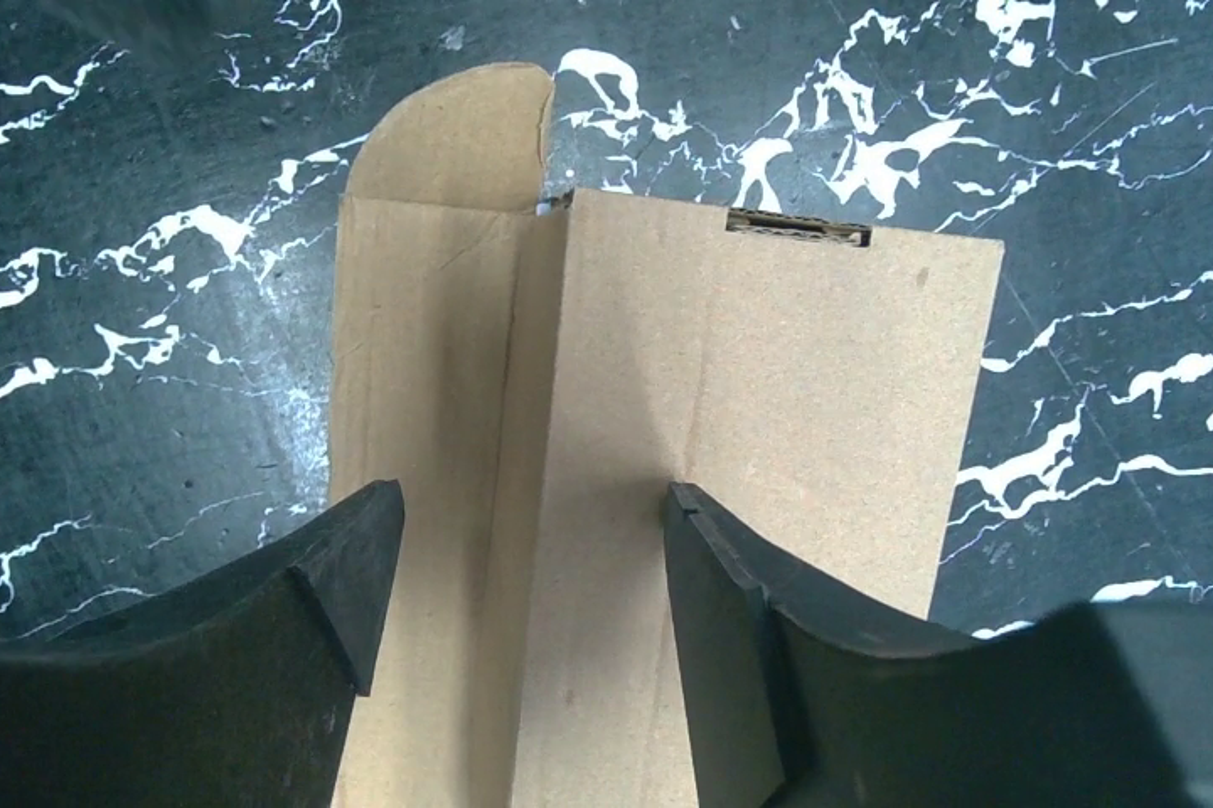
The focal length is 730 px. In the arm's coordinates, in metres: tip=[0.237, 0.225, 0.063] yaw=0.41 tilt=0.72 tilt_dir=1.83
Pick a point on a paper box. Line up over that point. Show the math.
Paper box: pixel (607, 345)
Where the gripper would land: (527, 497)
Gap right in the image ~ 0.015 m
Gap up in the image ~ 0.032 m
Image right, in the arm's axes = (cos(yaw), sin(yaw)) = (cos(0.41), sin(0.41)) = (0.917, 0.399)
Image up, in the arm's axes = (-sin(yaw), cos(yaw)) = (-0.399, 0.917)
Move = gap right * image right + gap up * image up = 0.015 * (0.917, 0.399) + 0.032 * (-0.399, 0.917) = (0.001, 0.035) m
Goal = tip + move = (0.237, 0.225) + (0.001, 0.035) = (0.238, 0.260) m
Distance to move = sqrt(0.001**2 + 0.035**2) = 0.035 m
Lined up before the move (within 0.02 m)? 0.035 >= 0.02, so no
